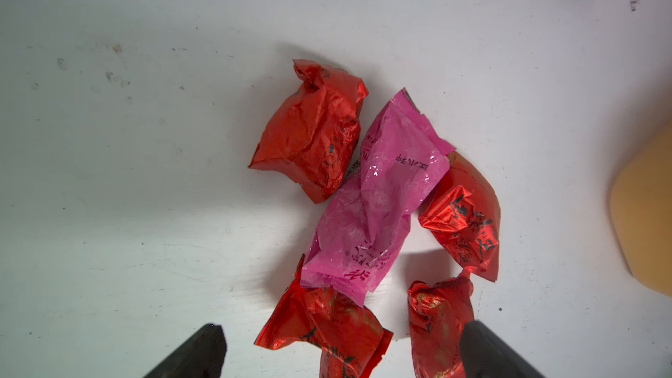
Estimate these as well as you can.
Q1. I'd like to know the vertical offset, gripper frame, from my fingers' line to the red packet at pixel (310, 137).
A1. Up by 5 centimeters.

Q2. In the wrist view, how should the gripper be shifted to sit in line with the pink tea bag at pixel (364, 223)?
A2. Right by 1 centimeter, up by 0 centimeters.

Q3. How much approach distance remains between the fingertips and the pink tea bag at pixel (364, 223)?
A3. 6 centimeters.

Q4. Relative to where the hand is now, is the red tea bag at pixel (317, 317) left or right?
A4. Left.

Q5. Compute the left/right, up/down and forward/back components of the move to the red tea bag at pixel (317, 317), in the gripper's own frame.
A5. Shift 2 centimeters left, 4 centimeters down and 4 centimeters forward.

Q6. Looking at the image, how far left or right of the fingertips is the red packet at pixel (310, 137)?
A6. Left by 2 centimeters.

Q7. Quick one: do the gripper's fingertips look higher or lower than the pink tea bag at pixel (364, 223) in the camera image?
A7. The gripper's fingertips are lower in the camera image.

